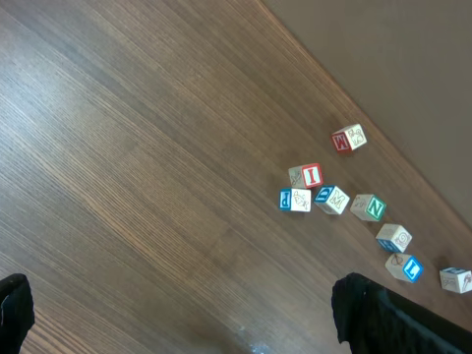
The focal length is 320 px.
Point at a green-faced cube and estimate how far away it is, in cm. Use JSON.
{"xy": [368, 207], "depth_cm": 46.0}
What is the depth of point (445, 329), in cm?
6.2
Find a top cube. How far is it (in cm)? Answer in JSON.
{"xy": [348, 138], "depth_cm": 45.9}
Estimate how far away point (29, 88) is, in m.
0.379
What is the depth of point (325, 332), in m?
0.460
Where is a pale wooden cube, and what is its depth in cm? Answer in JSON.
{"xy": [457, 279], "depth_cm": 49.7}
